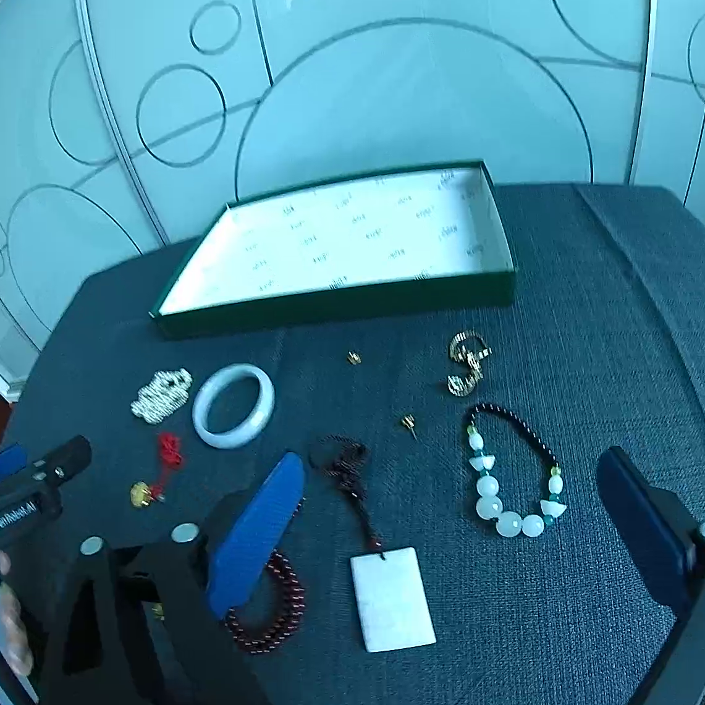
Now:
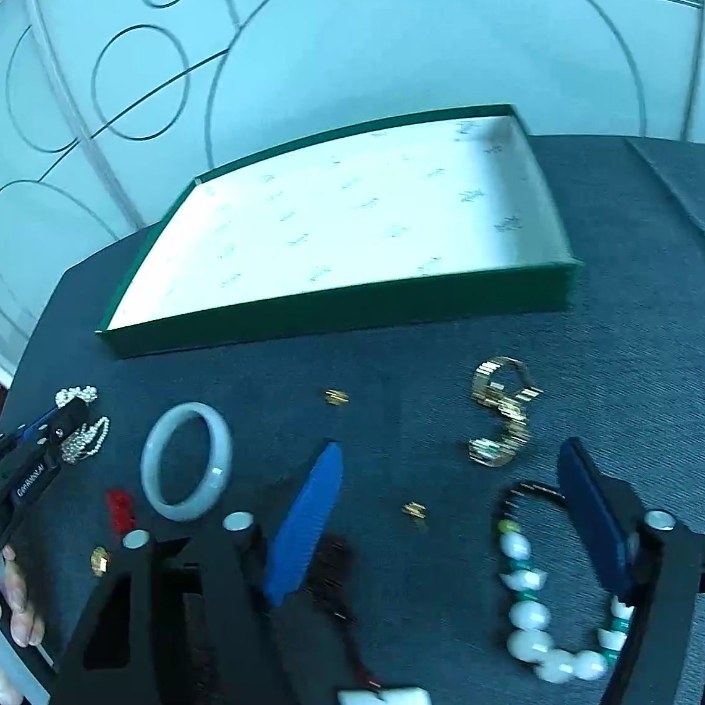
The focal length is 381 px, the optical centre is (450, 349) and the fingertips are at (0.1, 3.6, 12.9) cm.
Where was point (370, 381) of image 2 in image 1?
[377, 348]
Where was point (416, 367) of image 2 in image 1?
[408, 338]
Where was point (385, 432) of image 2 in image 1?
[387, 379]
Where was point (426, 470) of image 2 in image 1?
[416, 399]
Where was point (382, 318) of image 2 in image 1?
[385, 308]
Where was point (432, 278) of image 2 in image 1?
[420, 280]
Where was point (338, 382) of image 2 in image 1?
[354, 349]
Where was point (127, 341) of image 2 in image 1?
[176, 326]
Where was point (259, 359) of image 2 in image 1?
[290, 336]
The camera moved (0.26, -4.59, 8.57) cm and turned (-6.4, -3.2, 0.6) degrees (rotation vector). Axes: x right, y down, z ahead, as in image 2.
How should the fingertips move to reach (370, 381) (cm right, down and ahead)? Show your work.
Same point in image 1: (377, 348)
Lens distortion: small
Without the rotation = (377, 348) rotated by (6.4, 3.2, -0.6) degrees = (398, 306)
Parallax in y = 306 - 381 = -75 px
Pixels from centre = 306 - 349 = -43 px
Depth = (focal length · move down - pixels from centre · move ahead) / parallax = (381 · (-4.59) - (-43) · 8.57) / (-75) = (-1748.79 - (-368.51)) / (-75) = -1380.28 / (-75) = 18.4 cm
Right of the camera = (x - centre x) · depth / focal length = (370 - 450) · 18.4 / 381 = -3.9 cm
Down from the camera = (y - centre y) · depth / focal length = (381 - 349) · 18.4 / 381 = 1.5 cm
From the fingertips = (right, down, depth) - fingertips = (-3.9, 1.5, 18.4) - (0.1, 3.6, 12.9) = (-4.0, -2.1, 5.5) cm
Between the fingers? no
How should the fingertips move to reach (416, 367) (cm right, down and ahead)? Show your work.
Same point in image 1: (408, 338)
Lens distortion: small
Without the rotation = (408, 338) rotated by (6.4, 3.2, -0.6) degrees = (429, 296)
Parallax in y = 296 - 367 = -71 px
Pixels from centre = 296 - 349 = -53 px
Depth = (focal length · move down - pixels from centre · move ahead) / parallax = (381 · (-4.59) - (-53) · 8.57) / (-71) = (-1748.79 - (-454.21)) / (-71) = -1294.58 / (-71) = 18.2 cm
Right of the camera = (x - centre x) · depth / focal length = (416 - 450) · 18.2 / 381 = -1.6 cm
Down from the camera = (y - centre y) · depth / focal length = (367 - 349) · 18.2 / 381 = 0.9 cm
From the fingertips = (right, down, depth) - fingertips = (-1.6, 0.9, 18.2) - (0.1, 3.6, 12.9) = (-1.7, -2.7, 5.3) cm
Between the fingers? no
